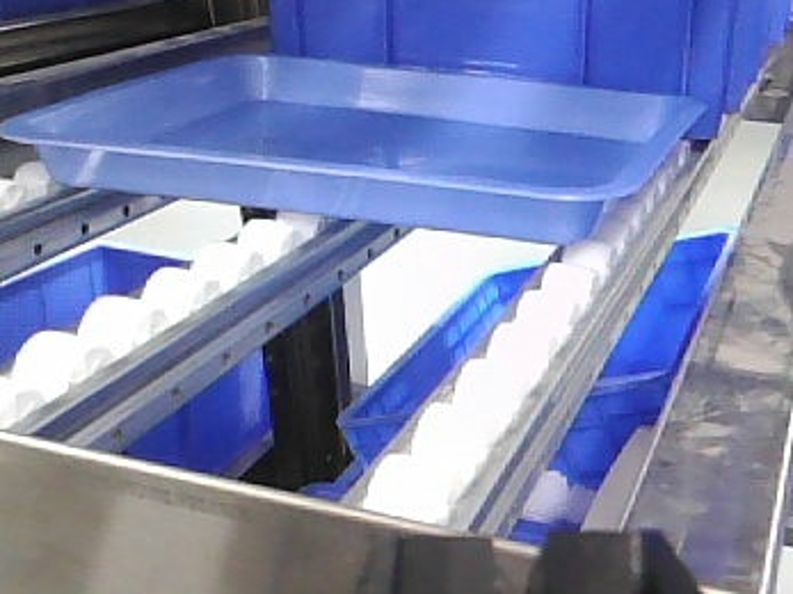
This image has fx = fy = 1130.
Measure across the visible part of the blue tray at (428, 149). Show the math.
Physical size ≈ 31.5 cm
Endpoints: (42, 109), (655, 173)
Size in the image = √((655 − 42)² + (173 − 109)²) = 616 px
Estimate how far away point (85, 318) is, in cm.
42.8
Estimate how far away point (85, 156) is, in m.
0.55
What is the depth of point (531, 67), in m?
0.77
